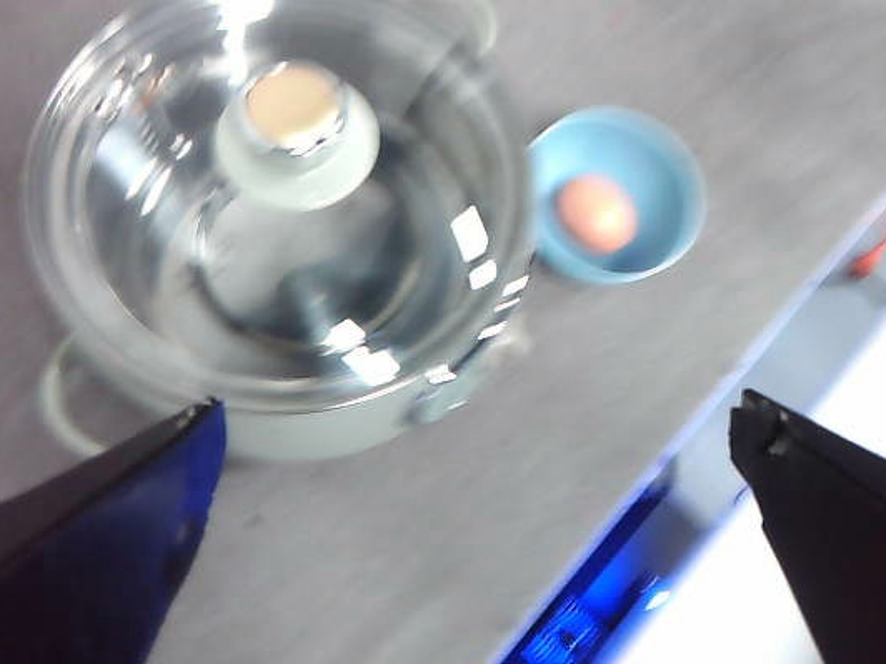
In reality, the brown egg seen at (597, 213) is 5.8 centimetres wide.
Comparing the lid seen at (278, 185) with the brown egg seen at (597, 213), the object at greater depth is the brown egg.
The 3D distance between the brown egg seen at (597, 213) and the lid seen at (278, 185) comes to 24.3 centimetres.
